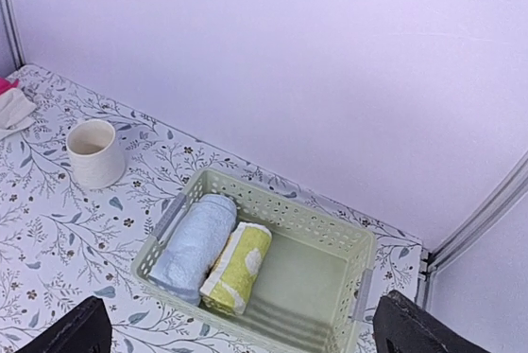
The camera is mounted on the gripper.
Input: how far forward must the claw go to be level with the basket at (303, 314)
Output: 8.6 in
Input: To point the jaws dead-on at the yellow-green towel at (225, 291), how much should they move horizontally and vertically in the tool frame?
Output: 0.7 in left, 9.4 in down
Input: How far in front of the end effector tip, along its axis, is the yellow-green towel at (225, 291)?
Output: 8.3 in
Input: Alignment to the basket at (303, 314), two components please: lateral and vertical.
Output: 3.7 in right, 12.2 in down
